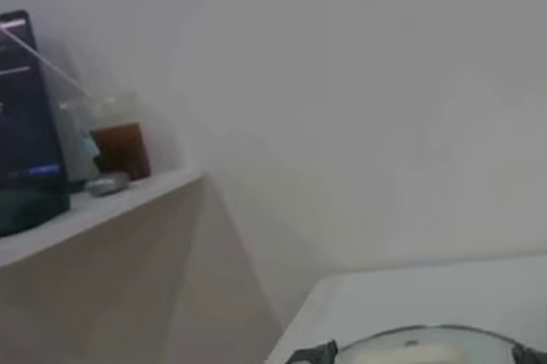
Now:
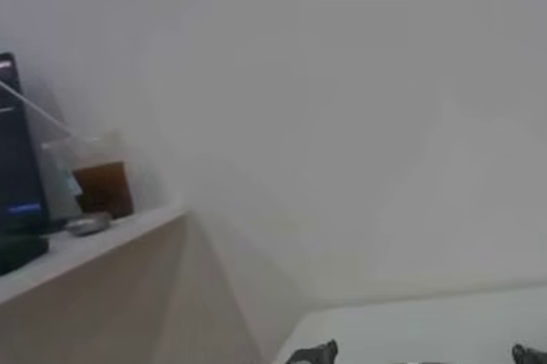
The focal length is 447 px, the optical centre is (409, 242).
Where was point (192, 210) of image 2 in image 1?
[208, 173]
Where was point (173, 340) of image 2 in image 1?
[191, 303]
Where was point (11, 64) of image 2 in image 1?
[26, 22]
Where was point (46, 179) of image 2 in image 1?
[64, 139]
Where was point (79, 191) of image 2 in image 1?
[96, 152]
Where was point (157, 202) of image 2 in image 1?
[174, 164]
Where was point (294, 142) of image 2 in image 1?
[311, 104]
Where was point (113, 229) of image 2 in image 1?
[130, 190]
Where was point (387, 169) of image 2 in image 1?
[405, 132]
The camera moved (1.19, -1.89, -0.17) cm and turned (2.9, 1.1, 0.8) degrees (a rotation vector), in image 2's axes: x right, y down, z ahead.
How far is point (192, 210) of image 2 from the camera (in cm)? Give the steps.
Same point in image 1: (208, 173)
Lens distortion: small
Corrected for the turn = (208, 173) rotated by (-2.9, -1.1, -0.8) degrees = (198, 198)
Parallax in y = 198 - 210 = -12 px
Pixels from centre = 198 - 242 = -44 px
Depth = (focal length * move down - pixels from centre * move ahead) / parallax = (447 * (-1.89) - (-44) * (-0.17)) / (-12) = (-844.83 - 7.48) / (-12) = -852.31 / (-12) = 71.0 cm
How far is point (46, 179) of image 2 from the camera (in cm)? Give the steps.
Same point in image 1: (64, 139)
Lens distortion: small
Corrected for the turn = (64, 139) rotated by (-2.9, -1.1, -0.8) degrees = (52, 166)
Parallax in y = 166 - 179 = -13 px
Pixels from centre = 166 - 242 = -76 px
Depth = (focal length * move down - pixels from centre * move ahead) / parallax = (447 * (-1.89) - (-76) * (-0.17)) / (-13) = (-844.83 - 12.92) / (-13) = -857.75 / (-13) = 66.0 cm
